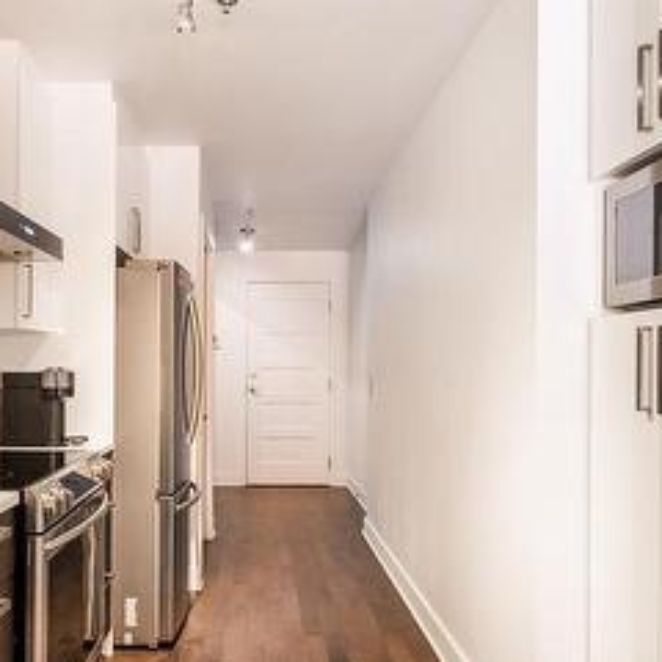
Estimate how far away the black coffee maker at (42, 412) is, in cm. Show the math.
Edges: (37, 370), (37, 447)
True size ≈ 29.1 cm
Apparent size = 447 - 370 = 77 px
Focal length ≈ 790 px
Distance from the camera = focal length × true size / apparent size = 790 × 29.1 / 77 = 298.6 cm
